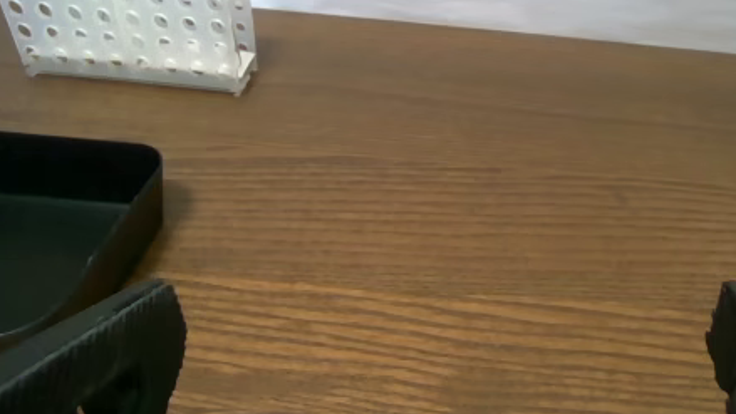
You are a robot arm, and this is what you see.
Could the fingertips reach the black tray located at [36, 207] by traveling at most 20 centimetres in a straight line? no
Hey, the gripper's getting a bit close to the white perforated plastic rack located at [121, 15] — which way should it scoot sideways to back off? right
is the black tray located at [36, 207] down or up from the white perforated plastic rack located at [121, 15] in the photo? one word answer down
